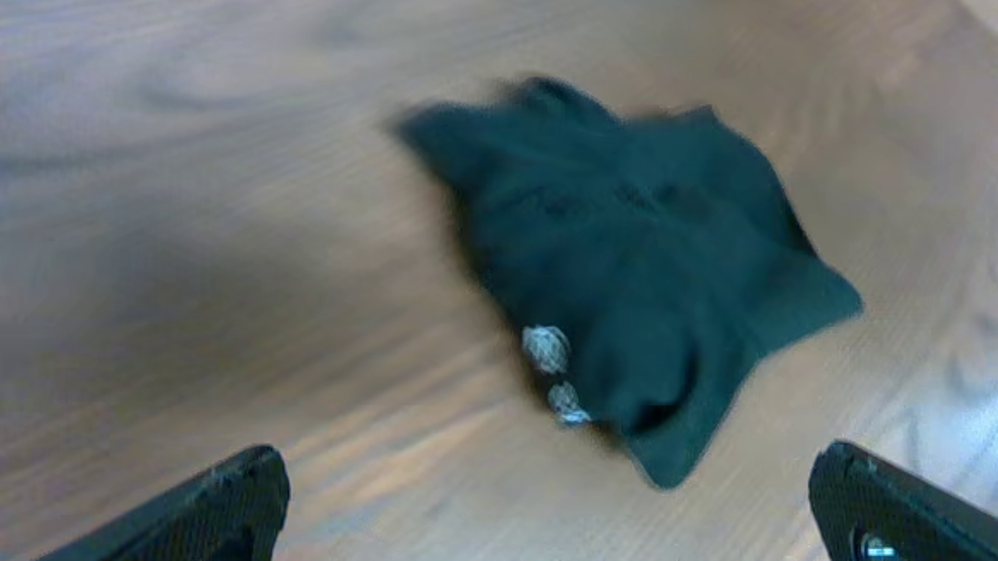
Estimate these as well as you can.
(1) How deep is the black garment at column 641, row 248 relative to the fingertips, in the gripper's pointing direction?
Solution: 16.9 cm forward.
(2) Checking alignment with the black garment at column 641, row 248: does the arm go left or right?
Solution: I'm going with right.
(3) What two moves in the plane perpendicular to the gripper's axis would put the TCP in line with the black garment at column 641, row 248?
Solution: It's 4.2 cm right and 3.1 cm down in the gripper's frame.
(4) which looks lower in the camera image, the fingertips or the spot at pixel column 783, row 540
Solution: The spot at pixel column 783, row 540 is lower in the camera image.
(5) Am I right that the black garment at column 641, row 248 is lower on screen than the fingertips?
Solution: No.
